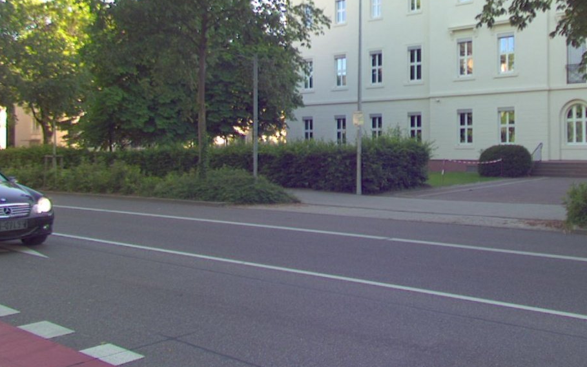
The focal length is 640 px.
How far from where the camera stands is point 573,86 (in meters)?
32.2

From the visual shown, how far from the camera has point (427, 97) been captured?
38371mm

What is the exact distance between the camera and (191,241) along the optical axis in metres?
10.9

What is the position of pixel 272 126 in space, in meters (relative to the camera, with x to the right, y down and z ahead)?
(-1.04, -2.96, 34.14)

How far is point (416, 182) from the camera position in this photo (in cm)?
2436

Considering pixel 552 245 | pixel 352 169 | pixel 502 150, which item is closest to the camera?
pixel 552 245

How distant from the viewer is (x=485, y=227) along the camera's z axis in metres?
13.1

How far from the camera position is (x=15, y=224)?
10.1 metres

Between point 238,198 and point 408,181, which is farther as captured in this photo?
point 408,181

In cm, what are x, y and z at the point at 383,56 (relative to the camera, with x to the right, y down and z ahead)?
(592, -801, 4107)

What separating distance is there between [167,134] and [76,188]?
9.40 metres

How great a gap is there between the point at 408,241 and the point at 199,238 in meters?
3.52

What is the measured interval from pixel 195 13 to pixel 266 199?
603cm

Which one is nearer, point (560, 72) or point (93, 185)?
point (93, 185)

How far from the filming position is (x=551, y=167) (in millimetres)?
30874

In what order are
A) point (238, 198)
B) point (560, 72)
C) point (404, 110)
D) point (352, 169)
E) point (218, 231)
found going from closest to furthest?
point (218, 231), point (238, 198), point (352, 169), point (560, 72), point (404, 110)

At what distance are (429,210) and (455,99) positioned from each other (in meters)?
21.4

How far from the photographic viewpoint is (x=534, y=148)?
111 feet

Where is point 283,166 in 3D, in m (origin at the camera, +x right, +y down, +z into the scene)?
(-0.36, -0.67, 24.80)

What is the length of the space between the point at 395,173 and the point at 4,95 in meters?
18.9

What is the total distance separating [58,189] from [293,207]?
34.2 feet

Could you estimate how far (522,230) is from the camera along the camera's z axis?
40.9ft

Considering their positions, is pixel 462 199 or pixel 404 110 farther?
pixel 404 110
